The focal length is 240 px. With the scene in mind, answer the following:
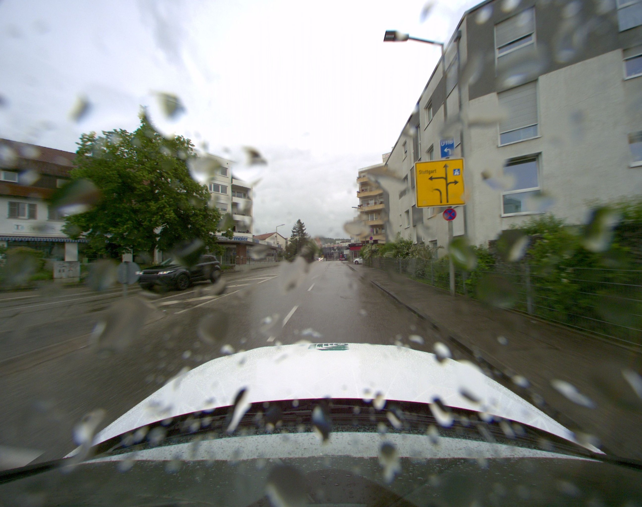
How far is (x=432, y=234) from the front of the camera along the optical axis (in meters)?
14.9

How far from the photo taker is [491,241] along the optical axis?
7.17 metres

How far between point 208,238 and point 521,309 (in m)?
24.7

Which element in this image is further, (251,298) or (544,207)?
(544,207)

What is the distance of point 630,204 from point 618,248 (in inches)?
31.2

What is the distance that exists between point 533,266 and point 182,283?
1228 centimetres

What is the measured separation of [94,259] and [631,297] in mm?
39505

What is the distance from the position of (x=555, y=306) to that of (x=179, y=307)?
353 inches

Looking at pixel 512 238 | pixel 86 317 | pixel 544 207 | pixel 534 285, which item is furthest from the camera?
pixel 544 207

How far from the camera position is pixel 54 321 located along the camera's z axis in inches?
199

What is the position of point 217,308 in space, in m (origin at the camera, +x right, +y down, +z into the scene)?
(-3.19, 1.63, 7.09)

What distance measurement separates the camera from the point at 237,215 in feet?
123

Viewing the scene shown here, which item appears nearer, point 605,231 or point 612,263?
point 612,263

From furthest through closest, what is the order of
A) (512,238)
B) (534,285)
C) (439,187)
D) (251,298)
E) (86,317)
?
(251,298) → (439,187) → (512,238) → (86,317) → (534,285)

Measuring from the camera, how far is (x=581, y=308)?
14.1ft

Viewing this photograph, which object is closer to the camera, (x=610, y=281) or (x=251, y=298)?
(x=610, y=281)

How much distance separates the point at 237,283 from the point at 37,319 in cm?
732

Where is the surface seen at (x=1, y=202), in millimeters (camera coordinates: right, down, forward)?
(-26928, -4092, 19936)

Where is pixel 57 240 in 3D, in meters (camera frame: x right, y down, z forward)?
(-24.37, -1.04, 21.84)

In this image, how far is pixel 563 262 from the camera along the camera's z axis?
4.42m

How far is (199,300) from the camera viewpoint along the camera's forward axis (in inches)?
322

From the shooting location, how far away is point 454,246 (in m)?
12.5

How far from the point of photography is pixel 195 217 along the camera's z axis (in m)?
20.4
